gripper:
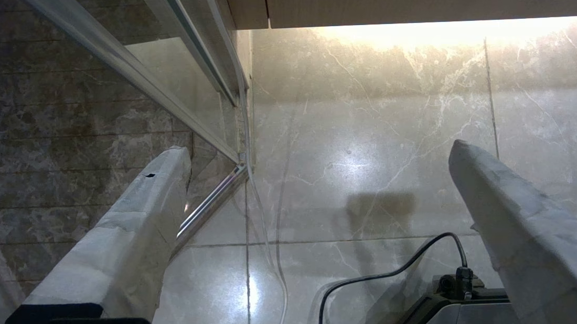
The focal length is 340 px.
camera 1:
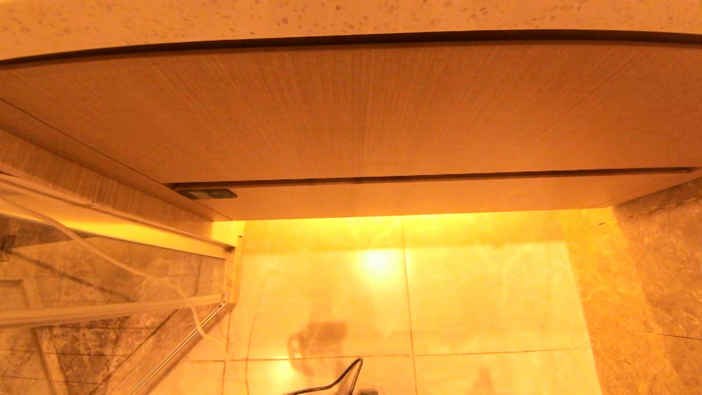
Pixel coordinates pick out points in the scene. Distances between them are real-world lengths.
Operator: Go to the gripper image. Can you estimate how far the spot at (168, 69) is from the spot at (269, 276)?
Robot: Around 57.2 cm
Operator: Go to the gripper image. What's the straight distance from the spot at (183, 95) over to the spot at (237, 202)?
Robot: Around 45.9 cm
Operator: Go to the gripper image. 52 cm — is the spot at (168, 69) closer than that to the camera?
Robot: Yes
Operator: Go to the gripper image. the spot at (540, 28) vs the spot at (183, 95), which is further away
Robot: The spot at (540, 28)
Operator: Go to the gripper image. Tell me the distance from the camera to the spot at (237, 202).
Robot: Around 81.1 cm
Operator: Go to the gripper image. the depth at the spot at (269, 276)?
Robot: Around 78.3 cm
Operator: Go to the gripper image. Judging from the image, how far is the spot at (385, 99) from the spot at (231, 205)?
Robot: Around 45.1 cm
